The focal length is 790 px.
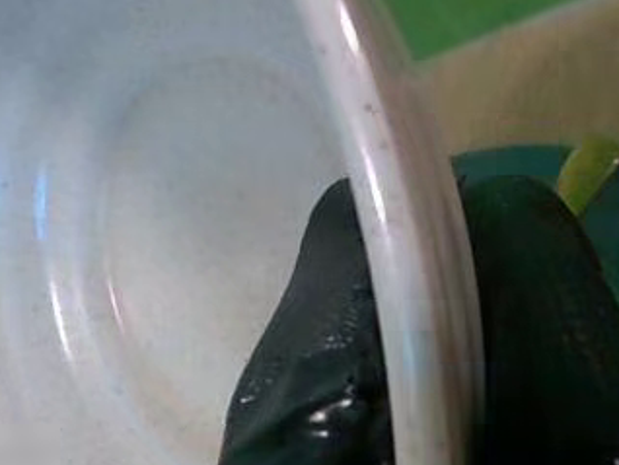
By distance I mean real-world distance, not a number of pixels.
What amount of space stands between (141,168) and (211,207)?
18 millimetres

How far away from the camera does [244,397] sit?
6.8cm

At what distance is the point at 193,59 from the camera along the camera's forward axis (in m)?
0.123

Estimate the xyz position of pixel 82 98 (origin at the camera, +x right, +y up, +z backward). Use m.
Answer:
(-0.040, 0.024, -0.144)

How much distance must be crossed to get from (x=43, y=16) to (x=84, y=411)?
7.5 cm

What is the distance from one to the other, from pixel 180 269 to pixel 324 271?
0.077 meters

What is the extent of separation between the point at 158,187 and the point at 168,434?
0.047 metres

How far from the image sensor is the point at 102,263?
0.155m

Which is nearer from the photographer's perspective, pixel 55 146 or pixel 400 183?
pixel 400 183

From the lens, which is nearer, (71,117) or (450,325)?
(450,325)

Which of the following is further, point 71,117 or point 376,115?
point 71,117

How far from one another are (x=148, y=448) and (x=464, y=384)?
108 millimetres

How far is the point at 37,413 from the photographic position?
0.164 m

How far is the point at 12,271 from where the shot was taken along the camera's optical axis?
16.2 centimetres

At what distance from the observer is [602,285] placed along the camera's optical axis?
0.226ft

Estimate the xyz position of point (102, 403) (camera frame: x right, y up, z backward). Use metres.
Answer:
(-0.039, -0.032, -0.160)

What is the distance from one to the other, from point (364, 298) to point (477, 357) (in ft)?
0.033

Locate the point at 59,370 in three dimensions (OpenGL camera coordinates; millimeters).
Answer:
(-48, -26, -163)

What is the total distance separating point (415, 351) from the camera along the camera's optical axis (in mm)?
58

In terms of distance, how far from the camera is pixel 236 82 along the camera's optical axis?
119 mm

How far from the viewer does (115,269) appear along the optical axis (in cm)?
15.4
